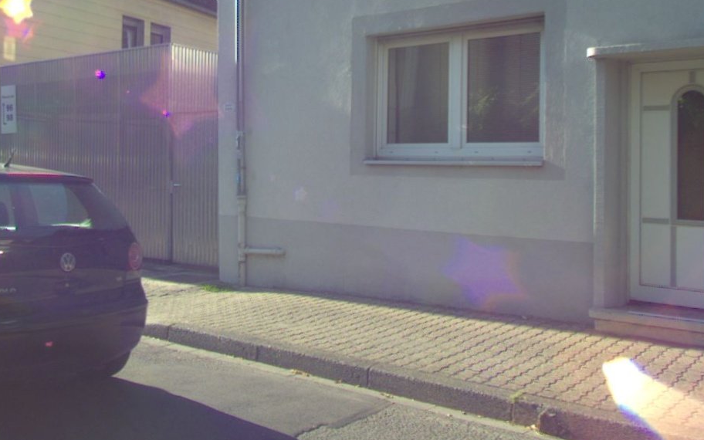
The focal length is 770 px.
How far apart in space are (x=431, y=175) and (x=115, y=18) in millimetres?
14819

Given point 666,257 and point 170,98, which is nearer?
point 666,257

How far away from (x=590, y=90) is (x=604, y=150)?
504 mm

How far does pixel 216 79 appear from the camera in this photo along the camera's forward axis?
11117 millimetres

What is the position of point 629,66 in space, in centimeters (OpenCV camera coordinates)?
(225, -125, 669)

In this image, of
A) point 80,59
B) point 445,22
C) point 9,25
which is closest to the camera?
point 445,22

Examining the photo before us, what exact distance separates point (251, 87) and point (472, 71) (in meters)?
2.57

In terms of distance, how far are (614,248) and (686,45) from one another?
1.66m

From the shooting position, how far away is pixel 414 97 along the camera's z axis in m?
8.57

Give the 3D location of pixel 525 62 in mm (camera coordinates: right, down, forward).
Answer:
(1636, -1485, 7650)

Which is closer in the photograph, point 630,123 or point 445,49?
point 630,123

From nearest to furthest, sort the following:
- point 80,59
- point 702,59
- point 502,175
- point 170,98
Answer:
point 702,59 < point 502,175 < point 170,98 < point 80,59

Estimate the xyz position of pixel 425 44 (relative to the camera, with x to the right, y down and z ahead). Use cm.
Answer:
(77, -182, 827)

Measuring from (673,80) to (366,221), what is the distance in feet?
9.88

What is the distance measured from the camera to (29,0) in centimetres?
1681

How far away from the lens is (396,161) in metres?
7.77

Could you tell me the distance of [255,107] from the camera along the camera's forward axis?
28.8 ft

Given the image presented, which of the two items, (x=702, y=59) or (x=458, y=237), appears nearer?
(x=702, y=59)

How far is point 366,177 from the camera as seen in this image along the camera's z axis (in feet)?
26.2

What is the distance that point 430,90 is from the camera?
28.2ft

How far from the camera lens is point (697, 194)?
21.4ft

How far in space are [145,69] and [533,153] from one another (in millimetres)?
5755

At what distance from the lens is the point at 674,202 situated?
6.64 m
